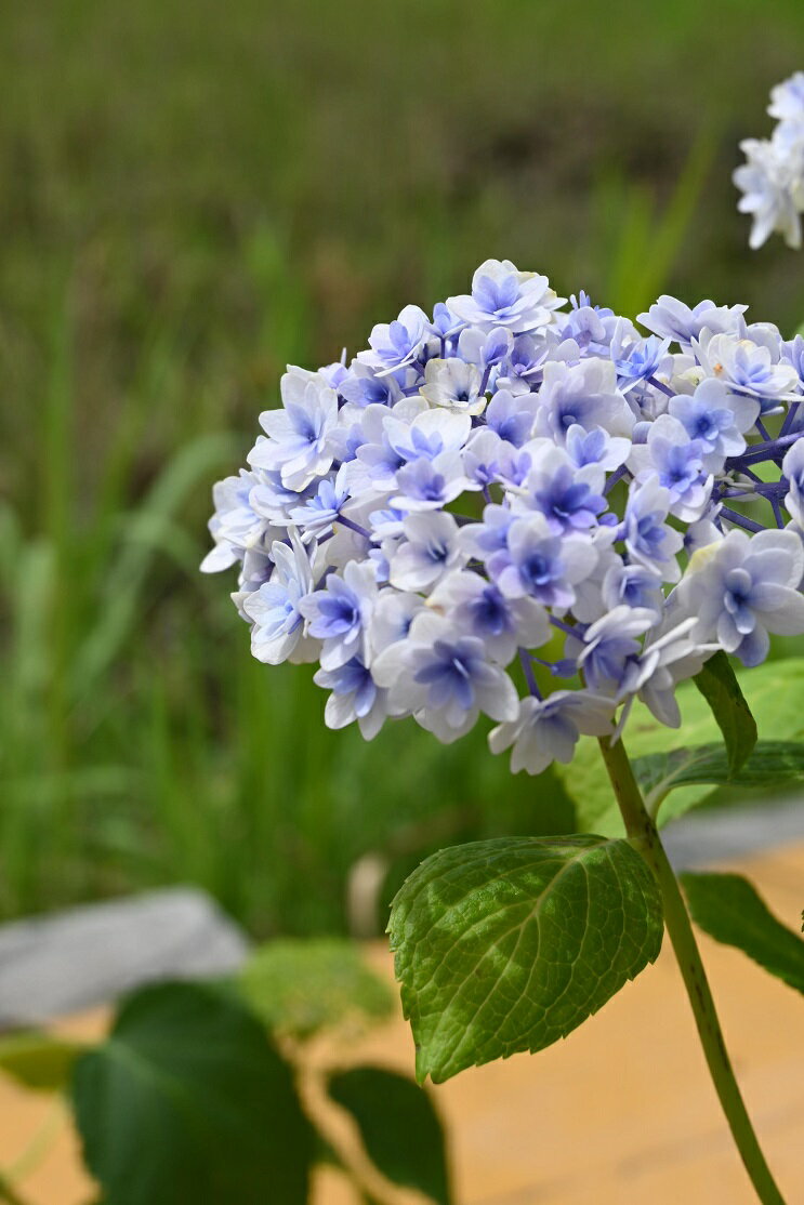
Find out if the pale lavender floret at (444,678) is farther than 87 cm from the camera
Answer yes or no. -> No.
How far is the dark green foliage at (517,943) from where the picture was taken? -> 58.2 cm.
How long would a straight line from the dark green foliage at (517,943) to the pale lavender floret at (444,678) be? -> 9.4 cm.
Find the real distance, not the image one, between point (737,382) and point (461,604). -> 10.3 cm.
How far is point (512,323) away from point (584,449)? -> 6.8 cm.
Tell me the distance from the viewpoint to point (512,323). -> 59.8 cm.
